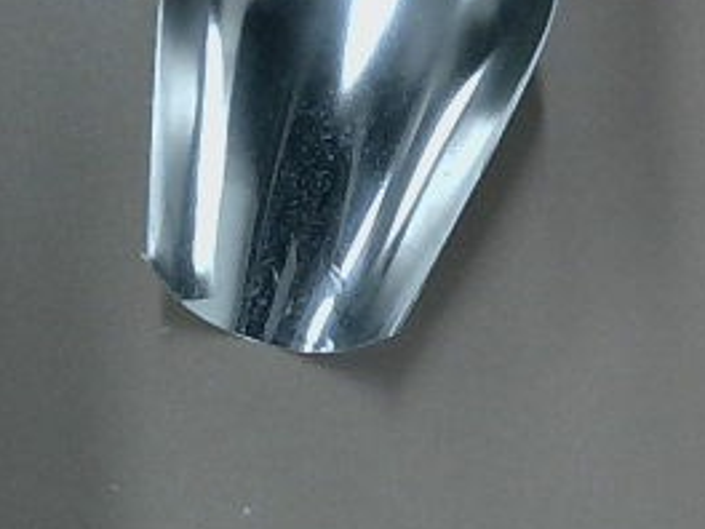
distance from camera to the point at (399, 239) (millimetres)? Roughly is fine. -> 318 mm
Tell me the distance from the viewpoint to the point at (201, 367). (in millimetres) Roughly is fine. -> 336 mm
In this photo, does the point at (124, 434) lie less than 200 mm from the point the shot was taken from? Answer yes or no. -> no
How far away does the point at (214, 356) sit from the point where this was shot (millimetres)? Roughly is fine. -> 336 mm
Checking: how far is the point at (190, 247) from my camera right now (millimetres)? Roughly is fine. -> 318 mm
